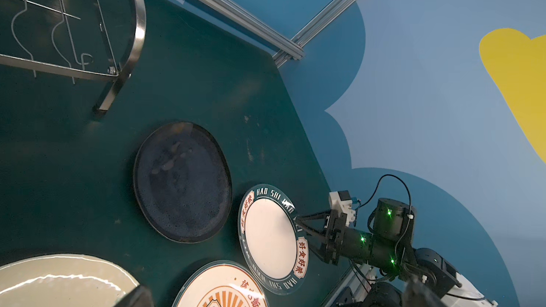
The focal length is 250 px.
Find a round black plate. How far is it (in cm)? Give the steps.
Pixel: (180, 172)
Edges: (163, 126), (201, 240)
Span in pixels = √((201 - 163)² + (240 - 126)²) = 120 px
Real span ≈ 17.6 cm
Depth = focal length · real span / span in pixels = 250 · 17.6 / 120 = 36.7 cm
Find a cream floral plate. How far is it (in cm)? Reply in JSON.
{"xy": [35, 301], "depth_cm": 21.6}
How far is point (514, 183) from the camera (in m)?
0.622
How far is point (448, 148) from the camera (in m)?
0.694
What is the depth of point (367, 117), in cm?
81.1
